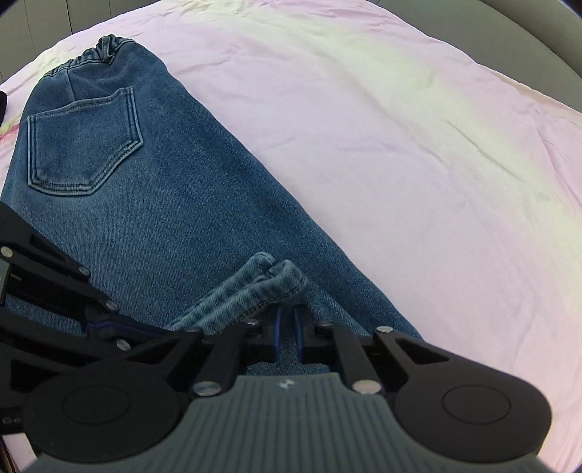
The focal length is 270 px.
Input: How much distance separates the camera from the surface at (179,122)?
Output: 22 centimeters
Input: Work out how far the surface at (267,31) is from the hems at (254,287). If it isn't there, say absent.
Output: 44 centimeters
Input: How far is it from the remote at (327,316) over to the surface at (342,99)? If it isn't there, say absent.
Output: absent
